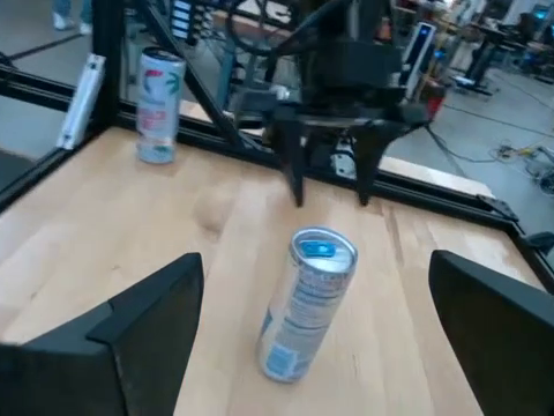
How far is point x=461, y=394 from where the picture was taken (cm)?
35.9
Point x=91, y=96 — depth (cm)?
55.4
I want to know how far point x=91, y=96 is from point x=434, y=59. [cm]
405.5
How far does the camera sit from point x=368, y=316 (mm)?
414
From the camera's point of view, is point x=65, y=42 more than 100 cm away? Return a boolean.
True
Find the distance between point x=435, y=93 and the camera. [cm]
375.7
